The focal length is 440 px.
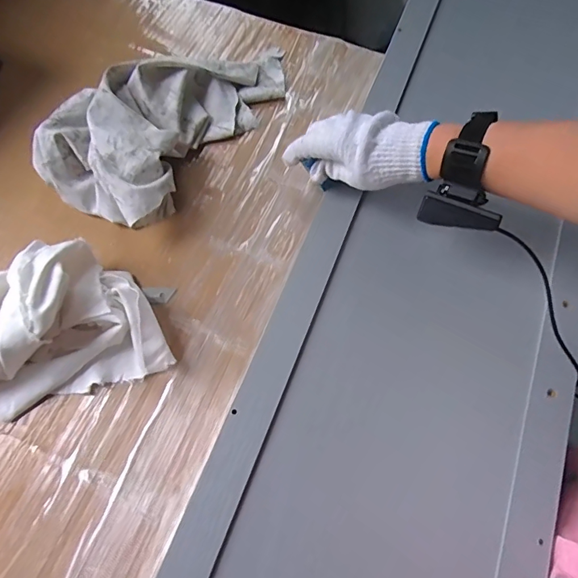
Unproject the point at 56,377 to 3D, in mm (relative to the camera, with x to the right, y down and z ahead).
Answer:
(-222, 84, 425)

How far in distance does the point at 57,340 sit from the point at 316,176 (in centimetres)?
30.6

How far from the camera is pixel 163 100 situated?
1.720ft

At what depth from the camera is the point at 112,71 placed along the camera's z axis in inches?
20.29

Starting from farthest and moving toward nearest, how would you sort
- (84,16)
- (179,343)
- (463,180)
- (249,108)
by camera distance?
(84,16) > (249,108) > (179,343) > (463,180)

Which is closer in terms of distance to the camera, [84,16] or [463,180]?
[463,180]

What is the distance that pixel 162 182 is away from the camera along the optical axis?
46.6 cm

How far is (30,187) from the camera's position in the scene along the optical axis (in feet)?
1.729

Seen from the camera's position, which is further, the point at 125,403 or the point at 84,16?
the point at 84,16

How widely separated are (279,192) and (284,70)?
0.632 ft

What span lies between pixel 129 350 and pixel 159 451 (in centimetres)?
10.0

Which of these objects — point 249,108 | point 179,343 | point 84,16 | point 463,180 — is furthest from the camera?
point 84,16

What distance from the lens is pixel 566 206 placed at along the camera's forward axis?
1.150 feet

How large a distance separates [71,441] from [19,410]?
57 mm

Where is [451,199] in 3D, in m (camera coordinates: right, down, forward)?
(0.147, -0.081, 0.402)

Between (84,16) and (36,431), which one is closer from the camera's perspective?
(36,431)

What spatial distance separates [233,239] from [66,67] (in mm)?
372

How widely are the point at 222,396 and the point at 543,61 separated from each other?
2.258 feet

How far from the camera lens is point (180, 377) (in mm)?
430

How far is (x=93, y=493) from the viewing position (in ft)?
1.300

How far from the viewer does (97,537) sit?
1.250 ft

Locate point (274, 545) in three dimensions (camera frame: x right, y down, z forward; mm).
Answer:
(-18, 314, 542)

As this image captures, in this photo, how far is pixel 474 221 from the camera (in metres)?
0.402
